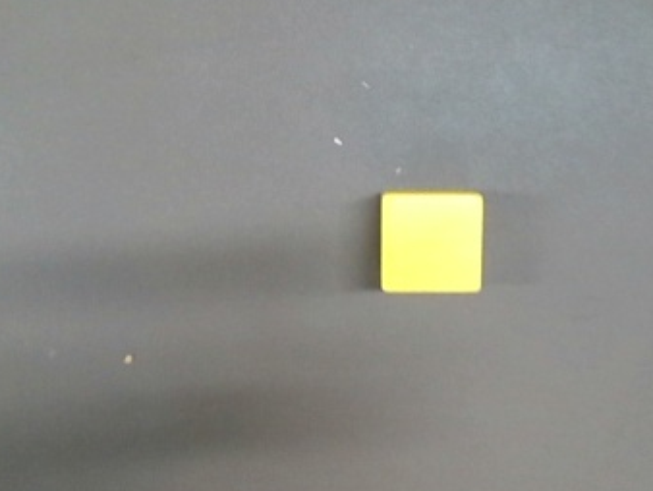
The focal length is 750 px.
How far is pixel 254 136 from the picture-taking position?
1.357 feet

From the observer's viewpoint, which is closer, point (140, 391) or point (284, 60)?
point (284, 60)

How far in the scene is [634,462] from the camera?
0.420m

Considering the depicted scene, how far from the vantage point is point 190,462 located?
438 mm

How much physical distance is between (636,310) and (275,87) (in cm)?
23.4

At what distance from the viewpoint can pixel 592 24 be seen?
39.5 cm

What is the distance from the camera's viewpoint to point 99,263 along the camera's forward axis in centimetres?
42.7

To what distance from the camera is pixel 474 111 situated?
40.4 cm

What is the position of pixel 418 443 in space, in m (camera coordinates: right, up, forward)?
(0.054, -0.115, 0.427)

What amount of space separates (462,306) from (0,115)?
0.905ft

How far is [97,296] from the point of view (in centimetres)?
43.0

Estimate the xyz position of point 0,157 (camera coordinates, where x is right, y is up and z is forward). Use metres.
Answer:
(-0.180, 0.048, 0.424)

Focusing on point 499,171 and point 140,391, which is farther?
point 140,391

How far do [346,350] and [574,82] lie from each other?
19.2cm

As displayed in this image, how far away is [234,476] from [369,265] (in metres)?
0.149

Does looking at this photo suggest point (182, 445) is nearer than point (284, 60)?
No

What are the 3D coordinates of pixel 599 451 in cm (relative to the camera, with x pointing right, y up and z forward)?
(15.9, -11.9, 42.1)

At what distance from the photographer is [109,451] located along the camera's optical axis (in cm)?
44.0

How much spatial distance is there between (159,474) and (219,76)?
0.762 feet

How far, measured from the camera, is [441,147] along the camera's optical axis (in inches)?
16.05

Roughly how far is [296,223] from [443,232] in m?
0.092
